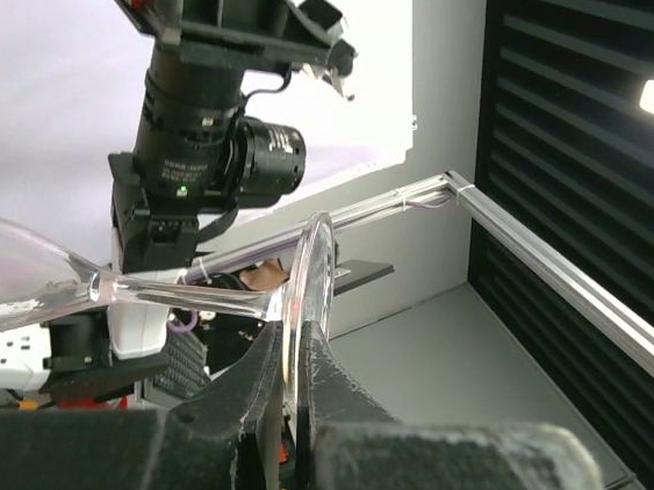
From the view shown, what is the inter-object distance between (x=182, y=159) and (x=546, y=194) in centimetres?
215.8

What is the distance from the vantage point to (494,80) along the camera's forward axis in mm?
2282

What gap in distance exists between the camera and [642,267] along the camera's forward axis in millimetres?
1728

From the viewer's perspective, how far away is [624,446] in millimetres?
2155

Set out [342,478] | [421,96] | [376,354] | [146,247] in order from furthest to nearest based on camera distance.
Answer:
[376,354] > [421,96] > [146,247] > [342,478]

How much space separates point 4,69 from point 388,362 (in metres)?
2.56

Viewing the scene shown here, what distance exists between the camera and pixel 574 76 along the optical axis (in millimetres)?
1793

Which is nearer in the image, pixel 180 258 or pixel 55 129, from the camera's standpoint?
pixel 180 258

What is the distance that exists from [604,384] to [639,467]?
0.40 meters

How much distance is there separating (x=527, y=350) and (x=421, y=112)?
1541 millimetres

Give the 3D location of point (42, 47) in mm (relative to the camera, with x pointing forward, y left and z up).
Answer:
(549, 351, 244)

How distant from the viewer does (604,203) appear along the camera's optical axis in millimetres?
1830

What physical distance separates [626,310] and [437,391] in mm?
2244

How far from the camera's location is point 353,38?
0.72m

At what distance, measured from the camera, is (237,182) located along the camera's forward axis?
0.34 metres

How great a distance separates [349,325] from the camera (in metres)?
3.00

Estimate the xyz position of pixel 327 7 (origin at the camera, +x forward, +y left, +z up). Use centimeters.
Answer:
(32.1, 0.0, 16.8)

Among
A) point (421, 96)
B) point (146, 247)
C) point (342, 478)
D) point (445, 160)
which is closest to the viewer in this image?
point (342, 478)

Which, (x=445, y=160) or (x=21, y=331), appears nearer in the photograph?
(x=21, y=331)

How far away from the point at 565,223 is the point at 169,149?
2.21 m

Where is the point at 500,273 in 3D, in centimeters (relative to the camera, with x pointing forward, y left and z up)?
(281.6, -107.4, -17.7)

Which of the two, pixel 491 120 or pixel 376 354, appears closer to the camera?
pixel 491 120

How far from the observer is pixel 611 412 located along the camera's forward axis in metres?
2.19
